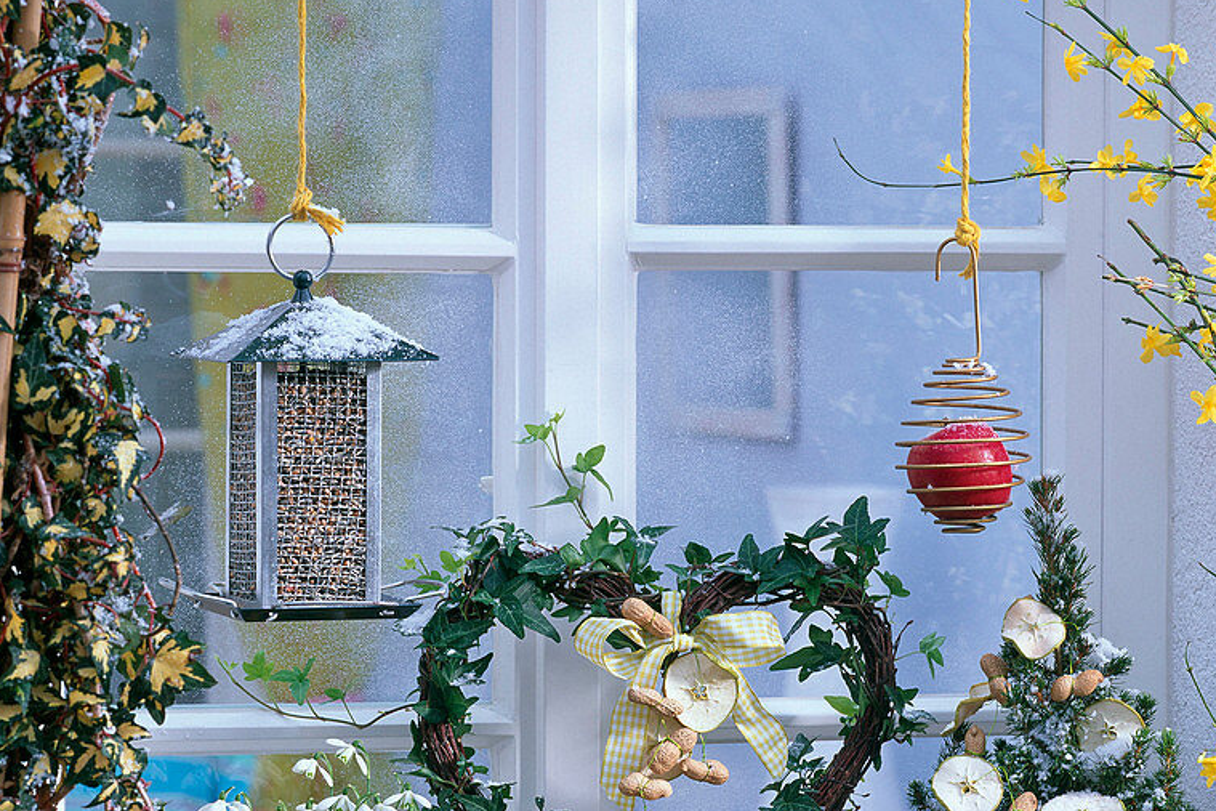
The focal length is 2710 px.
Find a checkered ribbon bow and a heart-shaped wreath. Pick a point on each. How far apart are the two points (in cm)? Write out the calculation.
Checkered ribbon bow: pixel (651, 665), depth ≈ 171.7 cm
Heart-shaped wreath: pixel (702, 587), depth ≈ 174.4 cm
Gap across the image ≈ 6.0 cm
Depth gap = 174.4 − 171.7 = 2.7 cm
Distance = √(gap across the image² + depth gap²) = √(6.0² + 2.7²) = 6.6 cm
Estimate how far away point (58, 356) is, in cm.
133.7
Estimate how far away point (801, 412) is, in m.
1.875
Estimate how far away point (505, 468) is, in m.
1.834
